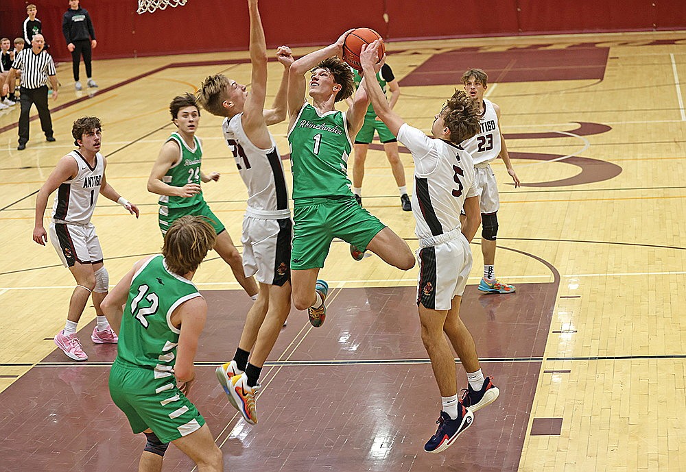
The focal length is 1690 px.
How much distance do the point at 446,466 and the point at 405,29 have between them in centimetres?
4021

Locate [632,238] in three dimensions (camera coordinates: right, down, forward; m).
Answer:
(2.83, 0.02, 16.52)

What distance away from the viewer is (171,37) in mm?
50592

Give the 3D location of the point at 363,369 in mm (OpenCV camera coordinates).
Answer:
(147, 939, 11879)

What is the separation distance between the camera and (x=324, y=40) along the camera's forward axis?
4946cm

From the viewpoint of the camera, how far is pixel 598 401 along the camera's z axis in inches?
414

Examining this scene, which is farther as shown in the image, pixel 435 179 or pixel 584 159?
pixel 584 159

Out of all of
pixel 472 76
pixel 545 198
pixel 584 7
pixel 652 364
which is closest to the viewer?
pixel 652 364

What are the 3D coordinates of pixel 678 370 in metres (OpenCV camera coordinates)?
(2.21, 0.88, 11.12)

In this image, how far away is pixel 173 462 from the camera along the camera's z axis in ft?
32.4

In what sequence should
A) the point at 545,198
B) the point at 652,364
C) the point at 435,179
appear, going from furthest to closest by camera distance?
the point at 545,198 → the point at 652,364 → the point at 435,179

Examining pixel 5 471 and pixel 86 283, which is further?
pixel 86 283

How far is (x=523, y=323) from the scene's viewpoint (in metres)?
13.0

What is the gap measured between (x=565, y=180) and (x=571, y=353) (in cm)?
938

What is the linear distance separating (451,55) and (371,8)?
20.7 ft

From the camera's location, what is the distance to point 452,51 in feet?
146

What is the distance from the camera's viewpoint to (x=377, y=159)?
2458 centimetres

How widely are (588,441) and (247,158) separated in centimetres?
295

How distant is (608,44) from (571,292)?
1176 inches

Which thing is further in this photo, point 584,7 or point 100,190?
point 584,7

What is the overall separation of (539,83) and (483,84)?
20333 mm

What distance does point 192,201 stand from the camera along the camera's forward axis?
42.6ft

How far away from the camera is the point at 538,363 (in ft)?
38.3
